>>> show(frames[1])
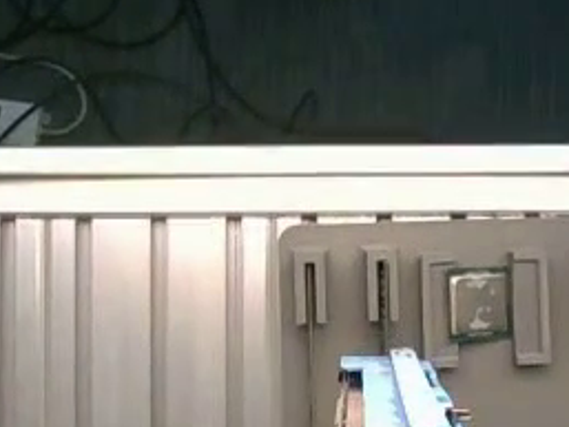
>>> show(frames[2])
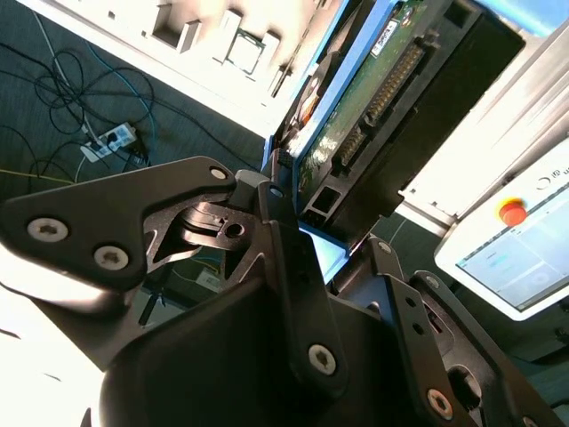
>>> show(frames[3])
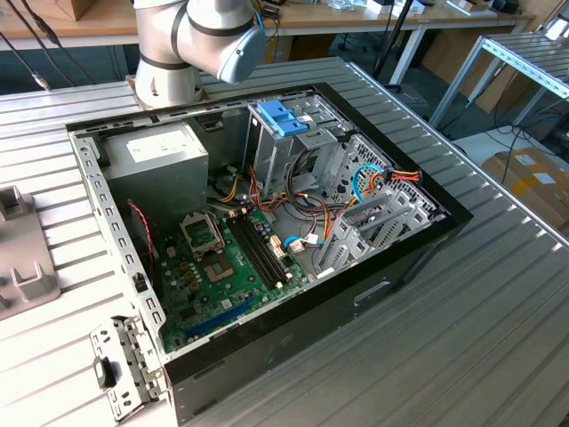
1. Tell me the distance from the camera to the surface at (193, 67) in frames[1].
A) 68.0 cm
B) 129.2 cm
B
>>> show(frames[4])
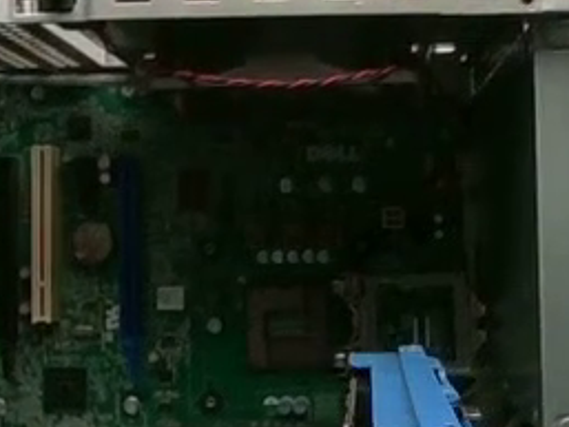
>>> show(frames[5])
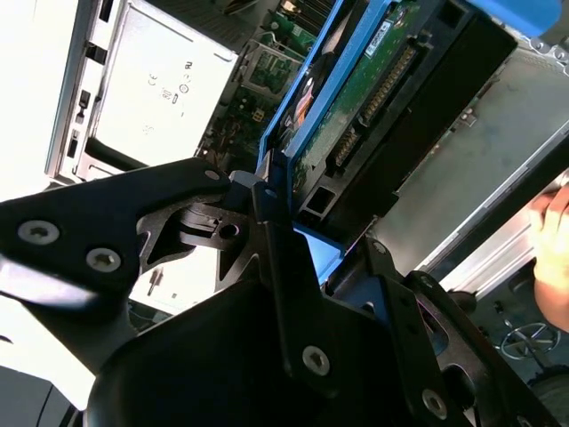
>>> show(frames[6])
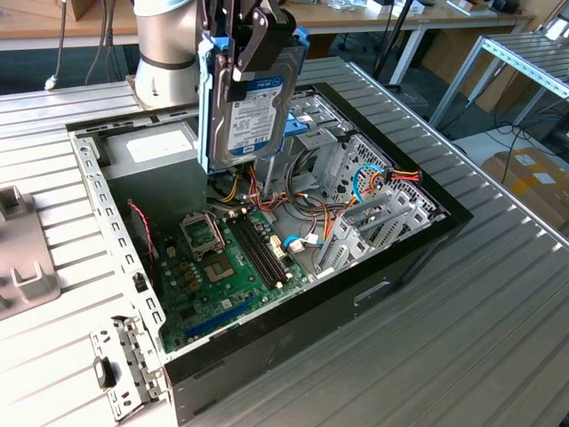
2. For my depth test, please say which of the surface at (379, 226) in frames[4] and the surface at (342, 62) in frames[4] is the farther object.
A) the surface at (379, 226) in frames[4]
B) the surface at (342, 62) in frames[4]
A
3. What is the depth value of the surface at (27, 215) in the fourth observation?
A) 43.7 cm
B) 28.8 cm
A
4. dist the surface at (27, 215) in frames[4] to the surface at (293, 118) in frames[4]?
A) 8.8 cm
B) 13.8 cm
B
